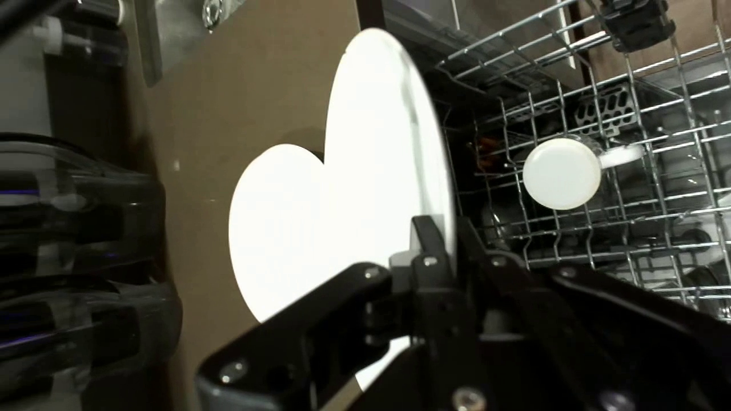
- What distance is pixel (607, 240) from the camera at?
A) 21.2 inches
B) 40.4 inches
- A
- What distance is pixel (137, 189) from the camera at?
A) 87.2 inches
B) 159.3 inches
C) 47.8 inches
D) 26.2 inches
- D
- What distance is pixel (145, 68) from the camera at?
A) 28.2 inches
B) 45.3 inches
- A
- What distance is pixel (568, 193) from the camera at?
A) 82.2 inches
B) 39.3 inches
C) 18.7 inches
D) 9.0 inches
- C
